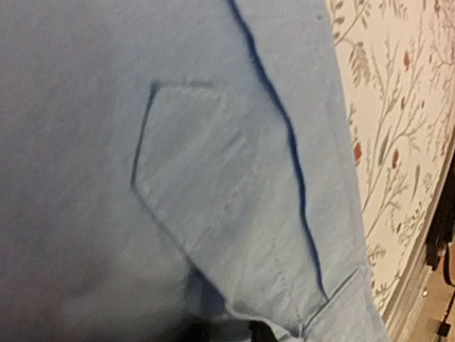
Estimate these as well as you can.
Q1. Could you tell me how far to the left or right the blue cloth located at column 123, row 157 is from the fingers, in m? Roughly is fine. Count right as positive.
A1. -0.02

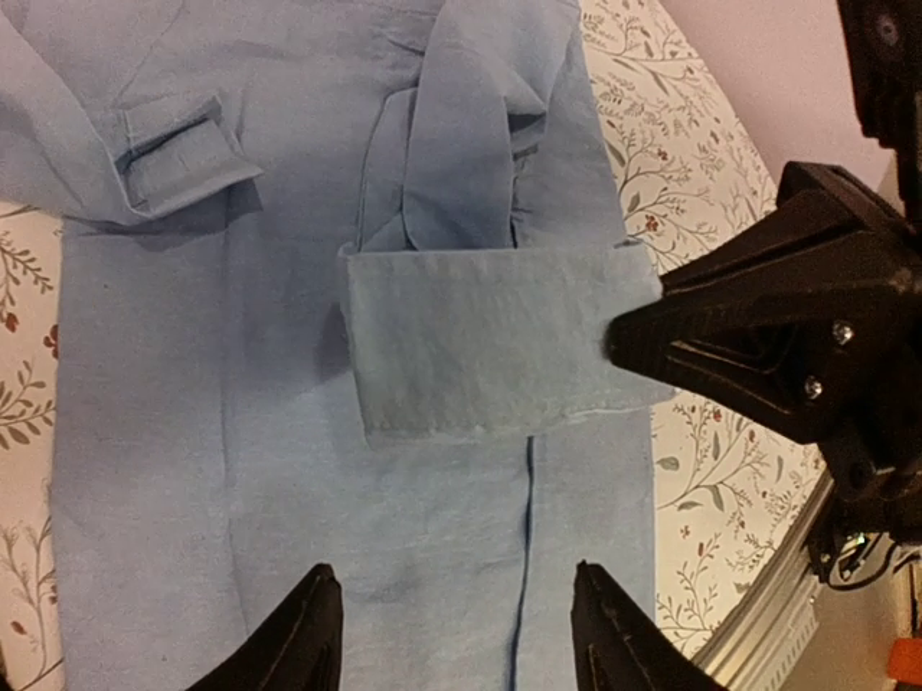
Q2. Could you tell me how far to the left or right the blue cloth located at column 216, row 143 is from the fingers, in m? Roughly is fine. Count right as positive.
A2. -0.13

